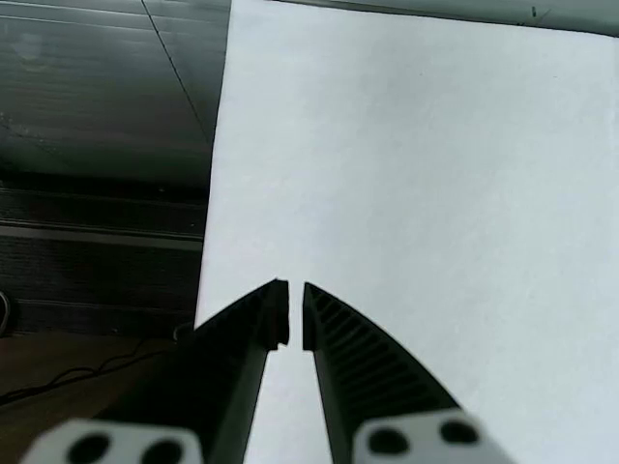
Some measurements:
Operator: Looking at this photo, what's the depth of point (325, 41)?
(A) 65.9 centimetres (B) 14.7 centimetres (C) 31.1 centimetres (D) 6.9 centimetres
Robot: (C) 31.1 centimetres
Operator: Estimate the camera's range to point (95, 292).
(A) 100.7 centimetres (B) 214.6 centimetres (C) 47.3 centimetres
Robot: (A) 100.7 centimetres
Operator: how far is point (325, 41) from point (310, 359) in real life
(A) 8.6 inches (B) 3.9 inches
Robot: (A) 8.6 inches
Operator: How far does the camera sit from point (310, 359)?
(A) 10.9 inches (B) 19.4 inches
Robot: (A) 10.9 inches
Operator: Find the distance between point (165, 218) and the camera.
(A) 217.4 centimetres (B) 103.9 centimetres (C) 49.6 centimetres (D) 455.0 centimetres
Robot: (B) 103.9 centimetres
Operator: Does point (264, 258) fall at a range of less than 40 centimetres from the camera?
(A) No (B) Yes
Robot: (B) Yes
